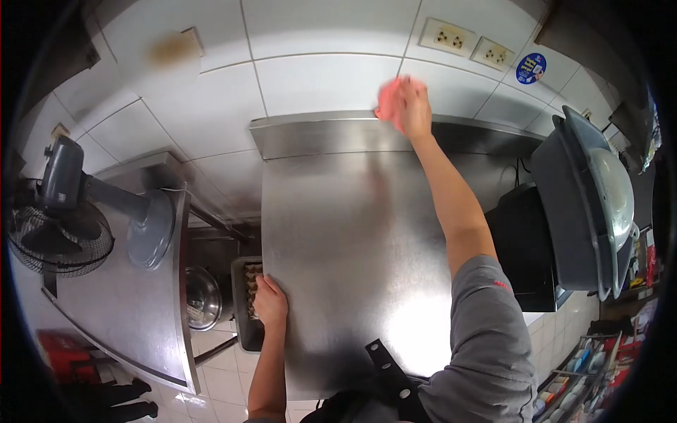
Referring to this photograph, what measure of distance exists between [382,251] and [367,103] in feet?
1.302

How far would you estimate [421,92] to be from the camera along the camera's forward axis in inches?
15.38

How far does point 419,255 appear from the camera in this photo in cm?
53.6

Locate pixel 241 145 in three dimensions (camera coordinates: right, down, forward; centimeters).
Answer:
(-26.6, -17.1, 53.0)

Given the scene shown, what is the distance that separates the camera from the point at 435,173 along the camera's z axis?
0.378m

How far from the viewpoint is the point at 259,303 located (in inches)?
17.44

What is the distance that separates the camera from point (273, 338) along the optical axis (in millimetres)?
397

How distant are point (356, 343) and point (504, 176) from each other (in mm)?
836

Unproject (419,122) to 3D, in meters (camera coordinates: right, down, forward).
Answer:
(0.168, -0.181, 0.407)

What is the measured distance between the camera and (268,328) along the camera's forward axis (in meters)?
0.415

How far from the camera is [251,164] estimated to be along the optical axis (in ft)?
2.118

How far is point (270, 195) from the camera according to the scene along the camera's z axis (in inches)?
22.55

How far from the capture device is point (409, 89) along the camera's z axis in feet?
1.322

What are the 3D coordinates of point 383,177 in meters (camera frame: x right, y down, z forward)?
(0.156, -0.110, 0.752)
